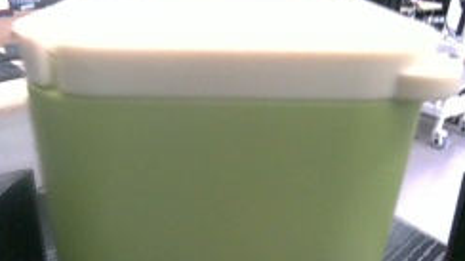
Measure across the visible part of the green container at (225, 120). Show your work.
Real size ≈ 5.3 cm
Edges: (42, 169), (403, 169)
Size in the image = 403 - 42 = 361 px
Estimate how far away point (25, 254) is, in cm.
8.7
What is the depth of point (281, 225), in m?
0.060
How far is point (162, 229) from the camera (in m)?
0.061
